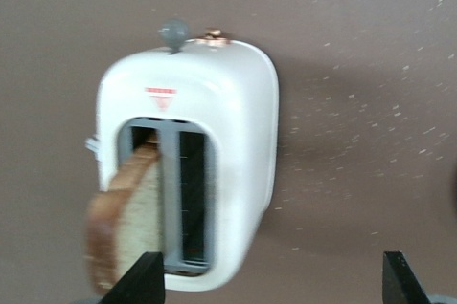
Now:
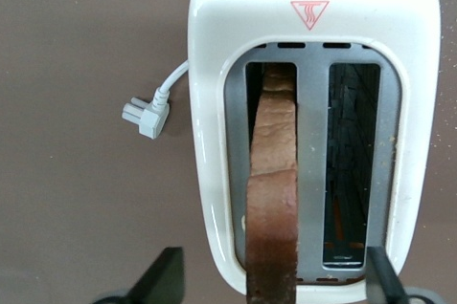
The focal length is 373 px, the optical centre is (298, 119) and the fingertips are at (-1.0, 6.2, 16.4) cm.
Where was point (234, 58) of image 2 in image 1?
[121, 124]
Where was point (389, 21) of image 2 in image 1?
[206, 110]
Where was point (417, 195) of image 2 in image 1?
[239, 219]
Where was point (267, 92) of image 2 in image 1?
[148, 143]
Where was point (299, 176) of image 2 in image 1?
[161, 199]
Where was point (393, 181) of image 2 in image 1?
[216, 207]
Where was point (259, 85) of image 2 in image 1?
[142, 139]
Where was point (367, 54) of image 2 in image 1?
[197, 128]
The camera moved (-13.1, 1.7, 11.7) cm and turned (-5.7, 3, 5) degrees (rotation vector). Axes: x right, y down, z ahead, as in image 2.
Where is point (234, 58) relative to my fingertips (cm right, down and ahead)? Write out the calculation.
Same point in image 1: (121, 124)
Lens distortion: small
Without the rotation = (121, 124) rotated by (5.7, -3, -5) degrees = (96, 103)
Shift in x = 96 - 234 = -138 px
Pixels from centre = 96 - 298 = -202 px
Depth = (focal length · move right - pixels from centre · move ahead) / shift = (373 · (-13.1) - (-202) · 11.7) / (-138) = (-4886.3 - (-2363.4)) / (-138) = -2522.9 / (-138) = 18.3 cm
Right of the camera = (x - centre x) · depth / focal length = (234 - 298) · 18.3 / 373 = -3.1 cm
Down from the camera = (y - centre y) · depth / focal length = (58 - 119) · 18.3 / 373 = -3.0 cm
Offset = (right, down, depth) - fingertips = (-3.1, -3.0, 18.3) - (-1.0, 6.2, 16.4) = (-2.1, -9.2, 1.9) cm
If I closed now, would that point be between the fingertips? no
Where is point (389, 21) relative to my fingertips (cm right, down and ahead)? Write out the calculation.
Same point in image 1: (206, 110)
Lens distortion: small
Without the rotation = (206, 110) rotated by (5.7, -3, -5) degrees = (182, 81)
Shift in x = 182 - 389 = -207 px
Pixels from centre = 182 - 298 = -116 px
Depth = (focal length · move right - pixels from centre · move ahead) / shift = (373 · (-13.1) - (-116) · 11.7) / (-207) = (-4886.3 - (-1357.2)) / (-207) = -3529.1 / (-207) = 17.0 cm
Right of the camera = (x - centre x) · depth / focal length = (389 - 298) · 17.0 / 373 = 4.1 cm
Down from the camera = (y - centre y) · depth / focal length = (21 - 119) · 17.0 / 373 = -4.5 cm
Offset = (right, down, depth) - fingertips = (4.1, -4.5, 17.0) - (-1.0, 6.2, 16.4) = (5.1, -10.7, 0.6) cm
If I closed now, would that point be between the fingertips? no
